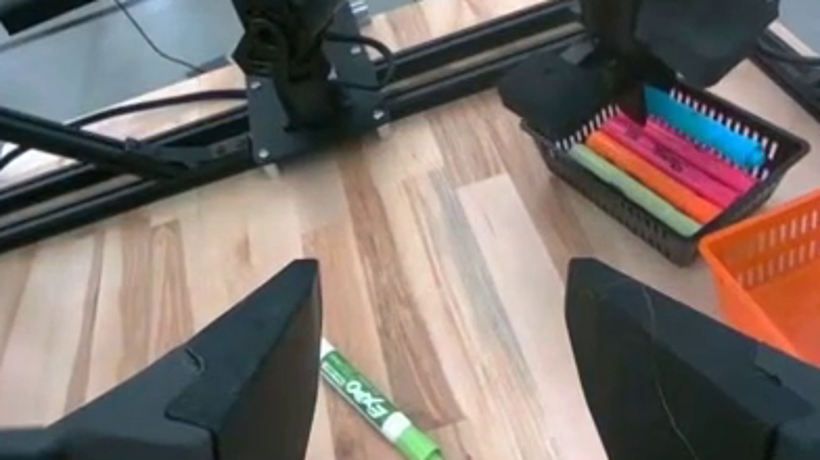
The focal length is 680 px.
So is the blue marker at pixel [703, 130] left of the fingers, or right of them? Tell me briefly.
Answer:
right
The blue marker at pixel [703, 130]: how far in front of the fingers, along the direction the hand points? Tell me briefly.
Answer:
It's 36.7 cm.
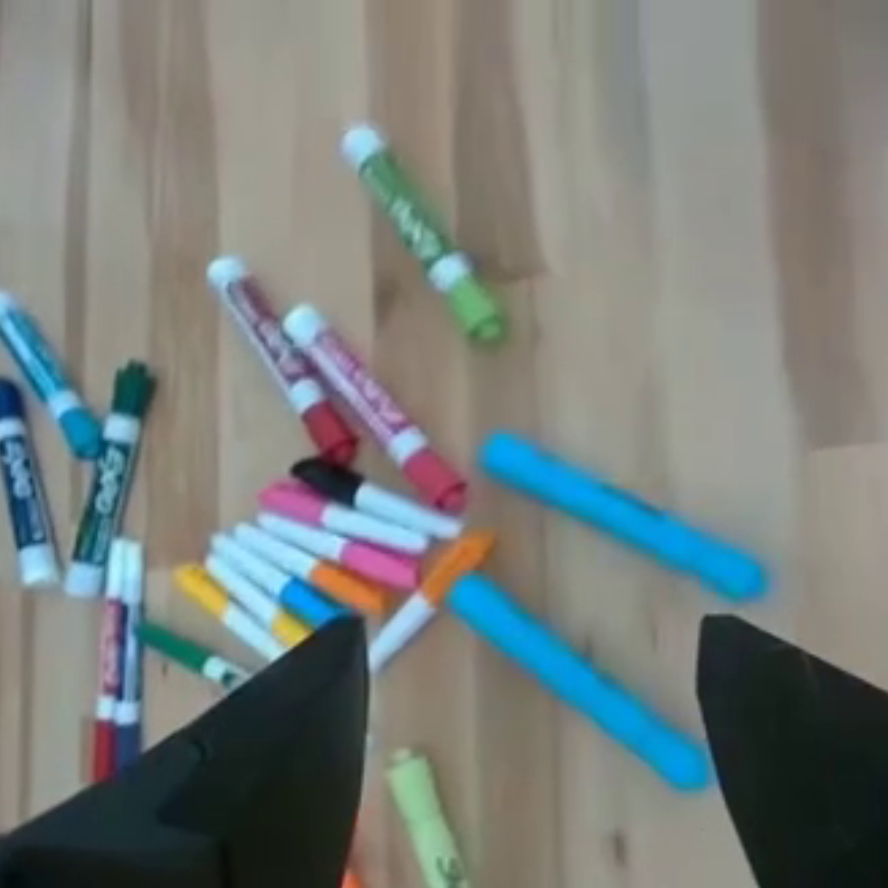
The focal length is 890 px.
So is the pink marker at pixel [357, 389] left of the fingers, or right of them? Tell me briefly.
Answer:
left
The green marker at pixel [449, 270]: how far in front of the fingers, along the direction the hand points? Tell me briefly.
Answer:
It's 29.0 cm.
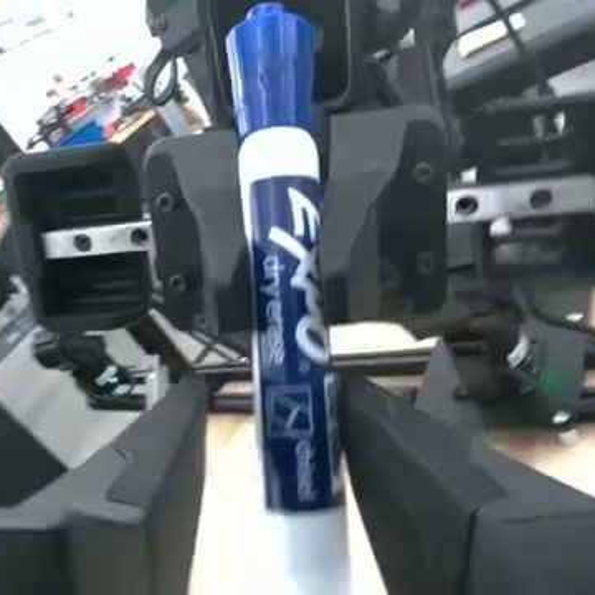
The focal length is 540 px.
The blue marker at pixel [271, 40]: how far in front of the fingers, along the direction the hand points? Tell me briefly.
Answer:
It's 2.7 cm.
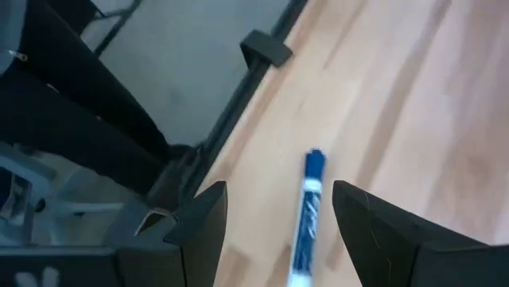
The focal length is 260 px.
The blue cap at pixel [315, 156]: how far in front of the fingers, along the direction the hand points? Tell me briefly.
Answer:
It's 11.5 cm.
